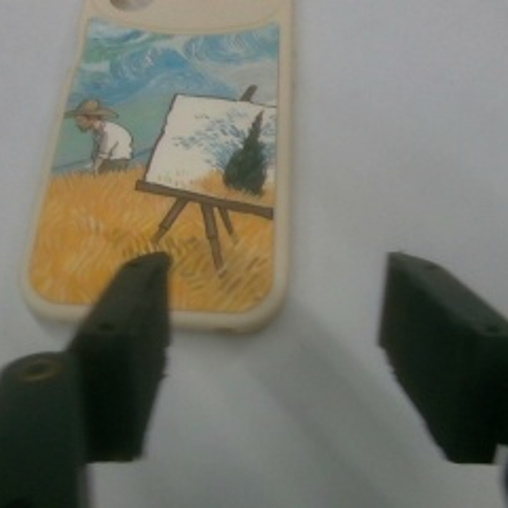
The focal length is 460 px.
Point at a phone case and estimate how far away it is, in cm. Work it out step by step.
Pixel: (168, 170)
Edges: (49, 154), (290, 167)
Size in the image = sqrt((290 - 49)**2 + (167 - 154)**2) = 241 px
Physical size ~ 8.0 cm
Depth = focal length * physical size / size in the image = 460 * 8.0 / 241 = 15.3 cm
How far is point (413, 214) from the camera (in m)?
0.156
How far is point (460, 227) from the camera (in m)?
0.154
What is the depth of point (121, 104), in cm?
16.0
